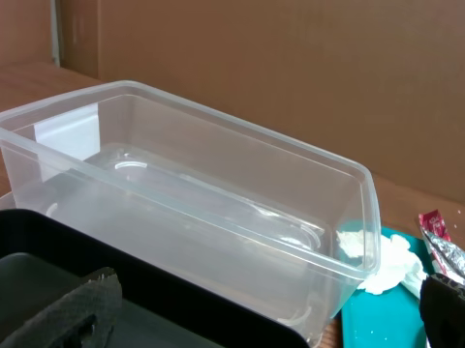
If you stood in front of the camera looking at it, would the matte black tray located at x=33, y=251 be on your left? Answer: no
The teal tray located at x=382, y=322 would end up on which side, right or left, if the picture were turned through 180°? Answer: left
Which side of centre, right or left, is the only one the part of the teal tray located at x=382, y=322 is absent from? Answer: left
